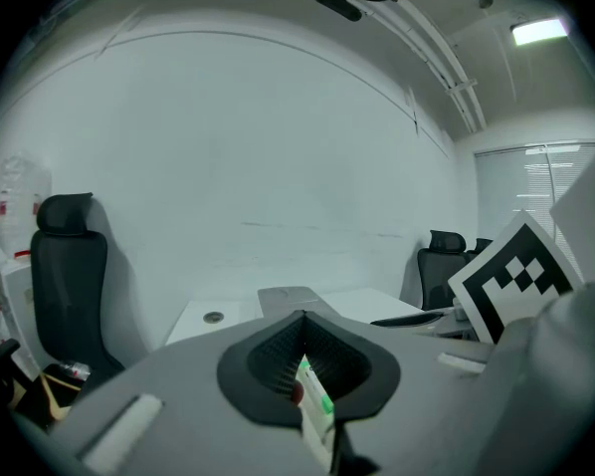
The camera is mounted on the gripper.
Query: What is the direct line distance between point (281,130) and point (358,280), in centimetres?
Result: 86.4 centimetres
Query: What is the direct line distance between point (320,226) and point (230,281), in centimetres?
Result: 45.7 centimetres
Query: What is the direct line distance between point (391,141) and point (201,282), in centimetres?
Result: 138.3 centimetres
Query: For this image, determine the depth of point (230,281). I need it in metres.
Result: 0.559 metres
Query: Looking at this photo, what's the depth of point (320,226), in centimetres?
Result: 68.9 centimetres
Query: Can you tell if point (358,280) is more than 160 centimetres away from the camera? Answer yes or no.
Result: no
